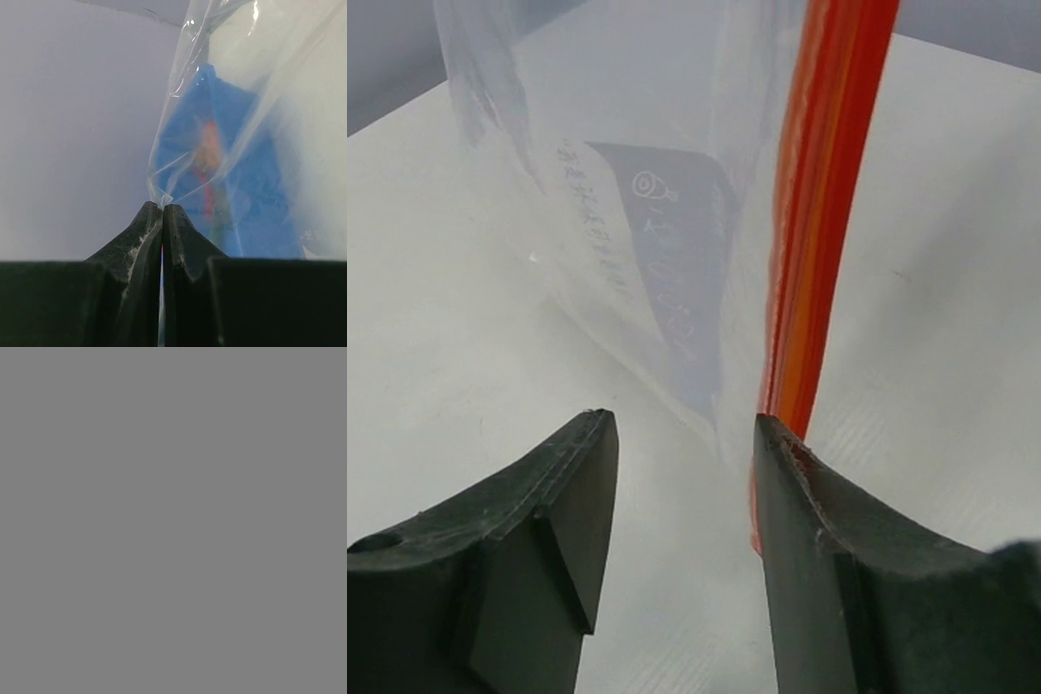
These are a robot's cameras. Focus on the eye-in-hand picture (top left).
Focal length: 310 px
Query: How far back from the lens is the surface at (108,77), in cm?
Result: Around 68.7 cm.
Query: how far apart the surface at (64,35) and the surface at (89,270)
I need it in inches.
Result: I'd say 29.6 in.
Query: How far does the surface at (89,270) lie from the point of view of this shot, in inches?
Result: About 1.6 in.
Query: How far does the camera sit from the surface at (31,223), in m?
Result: 0.530 m.
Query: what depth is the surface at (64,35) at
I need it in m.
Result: It's roughly 0.682 m from the lens.
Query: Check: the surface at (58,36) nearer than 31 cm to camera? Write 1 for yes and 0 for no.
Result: 0
